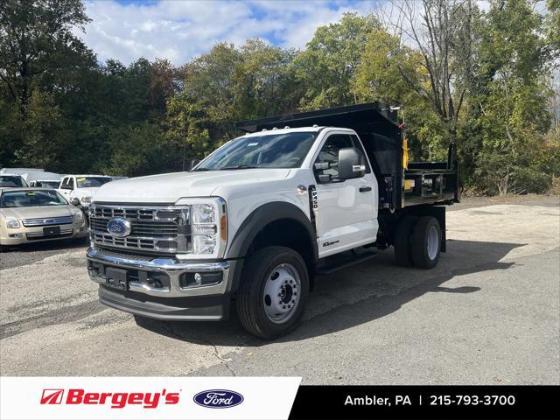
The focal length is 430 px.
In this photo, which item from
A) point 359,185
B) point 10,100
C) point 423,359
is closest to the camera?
point 423,359

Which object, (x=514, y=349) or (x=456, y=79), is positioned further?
(x=456, y=79)

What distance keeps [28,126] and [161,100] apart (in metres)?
14.8

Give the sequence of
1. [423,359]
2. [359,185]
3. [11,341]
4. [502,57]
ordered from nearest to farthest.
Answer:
[423,359], [11,341], [359,185], [502,57]

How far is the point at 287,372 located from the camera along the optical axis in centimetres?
350

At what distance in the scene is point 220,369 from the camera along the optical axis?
11.8ft

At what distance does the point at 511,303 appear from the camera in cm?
530

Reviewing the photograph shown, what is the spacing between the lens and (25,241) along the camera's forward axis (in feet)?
30.1

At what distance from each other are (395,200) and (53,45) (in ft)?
123

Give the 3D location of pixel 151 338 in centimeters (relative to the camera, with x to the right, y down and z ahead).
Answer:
(-129, 129, 431)

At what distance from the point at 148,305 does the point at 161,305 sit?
152mm

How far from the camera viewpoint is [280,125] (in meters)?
6.65

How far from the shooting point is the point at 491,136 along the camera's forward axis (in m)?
23.0

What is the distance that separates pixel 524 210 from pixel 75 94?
36.1 metres

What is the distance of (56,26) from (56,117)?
892 cm

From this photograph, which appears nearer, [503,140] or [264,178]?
[264,178]

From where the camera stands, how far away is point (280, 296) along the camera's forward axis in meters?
4.22

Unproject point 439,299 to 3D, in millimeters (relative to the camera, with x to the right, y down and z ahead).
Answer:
(2032, 1141, 5434)

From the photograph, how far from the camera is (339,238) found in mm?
5117

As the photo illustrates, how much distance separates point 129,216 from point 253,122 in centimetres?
333

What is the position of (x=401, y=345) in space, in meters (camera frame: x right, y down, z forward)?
(1.13, 1.26, 3.99)

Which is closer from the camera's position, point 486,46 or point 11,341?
point 11,341

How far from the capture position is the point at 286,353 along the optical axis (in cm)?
385
